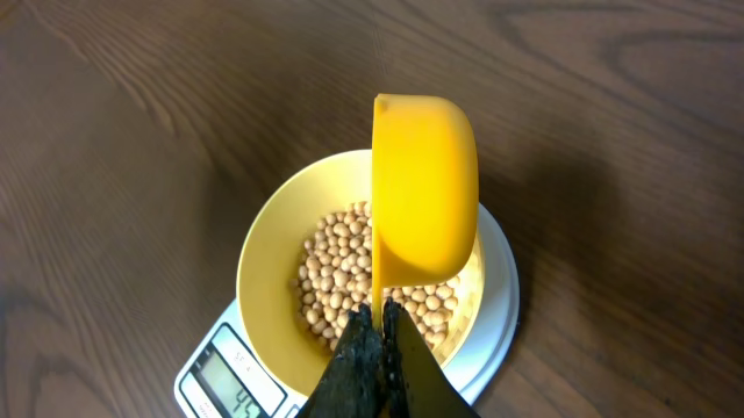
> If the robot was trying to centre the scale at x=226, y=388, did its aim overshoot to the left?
no
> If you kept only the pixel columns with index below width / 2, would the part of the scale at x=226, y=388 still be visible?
yes
